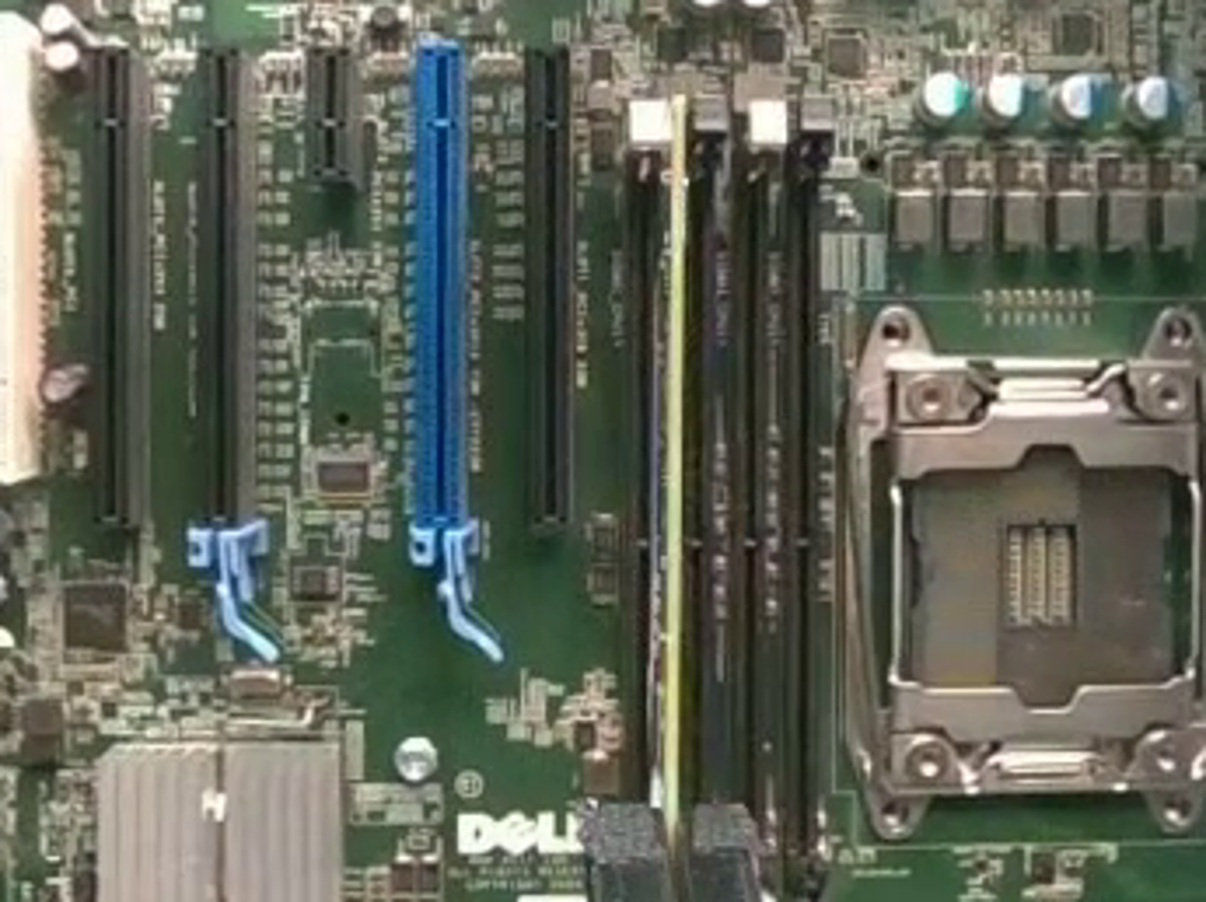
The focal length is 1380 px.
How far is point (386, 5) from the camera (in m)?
0.26
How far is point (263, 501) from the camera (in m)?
0.27
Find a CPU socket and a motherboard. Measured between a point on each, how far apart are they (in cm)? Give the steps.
CPU socket: at (1043, 596), depth: about 26.8 cm
Motherboard: at (305, 211), depth: about 26.5 cm
Difference across the image: about 16.1 cm
Depth difference = 26.8 - 26.5 = 0.3 cm
Distance = sqrt(difference across the image^2 + depth difference^2) = sqrt(16.1^2 + 0.3^2) = 16.1 cm
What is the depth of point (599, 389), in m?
0.27
